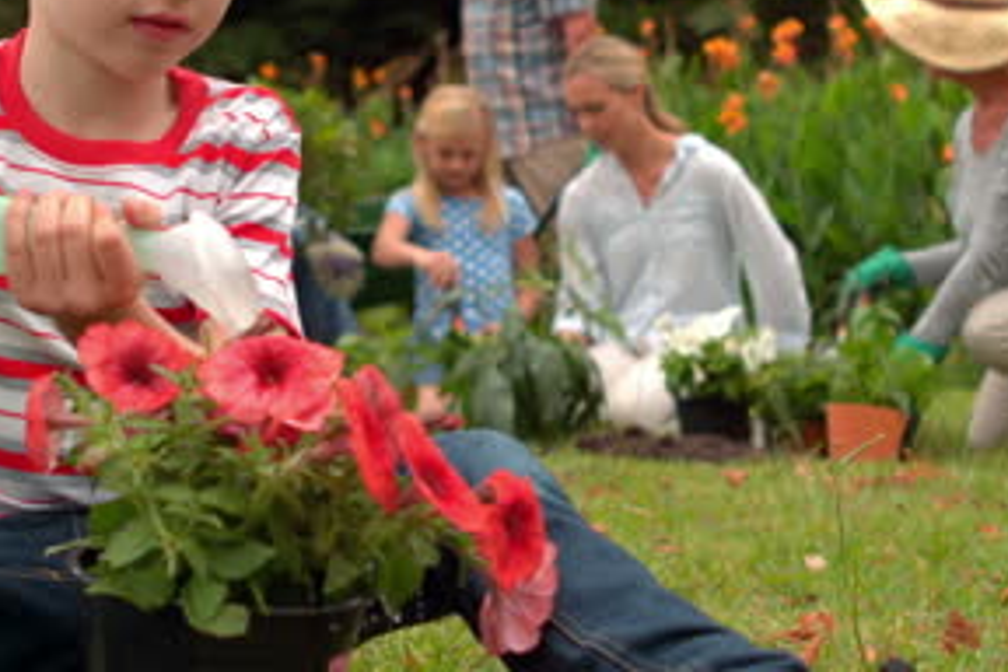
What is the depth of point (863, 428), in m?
4.566
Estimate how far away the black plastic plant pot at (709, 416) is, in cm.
496.5
